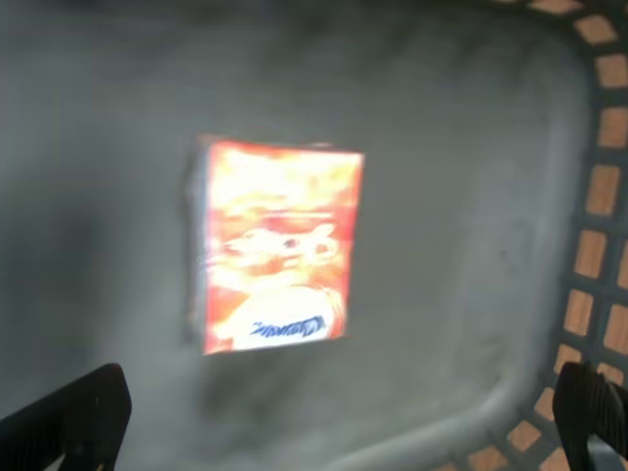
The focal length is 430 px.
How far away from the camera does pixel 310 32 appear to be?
0.159 meters

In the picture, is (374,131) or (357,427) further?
(357,427)

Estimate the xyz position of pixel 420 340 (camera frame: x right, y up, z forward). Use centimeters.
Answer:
(5.7, -5.6, 22.1)

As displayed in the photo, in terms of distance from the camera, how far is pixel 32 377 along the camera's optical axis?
0.155 metres

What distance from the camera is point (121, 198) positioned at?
0.151 m

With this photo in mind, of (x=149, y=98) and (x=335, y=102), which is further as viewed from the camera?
(x=335, y=102)

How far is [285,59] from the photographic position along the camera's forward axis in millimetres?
159

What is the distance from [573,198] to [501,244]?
0.050 meters

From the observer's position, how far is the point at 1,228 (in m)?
0.140

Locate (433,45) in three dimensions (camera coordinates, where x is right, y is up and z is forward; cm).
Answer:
(5.2, 8.2, 17.9)

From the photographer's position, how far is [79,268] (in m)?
0.152

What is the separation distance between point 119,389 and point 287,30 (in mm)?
128

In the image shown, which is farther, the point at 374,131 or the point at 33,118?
the point at 374,131

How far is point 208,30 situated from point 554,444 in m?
0.266

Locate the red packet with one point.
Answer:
(274, 249)

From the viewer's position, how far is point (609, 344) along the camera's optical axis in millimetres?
219

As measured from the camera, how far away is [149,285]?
0.532 feet

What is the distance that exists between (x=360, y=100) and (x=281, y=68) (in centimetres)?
3.5
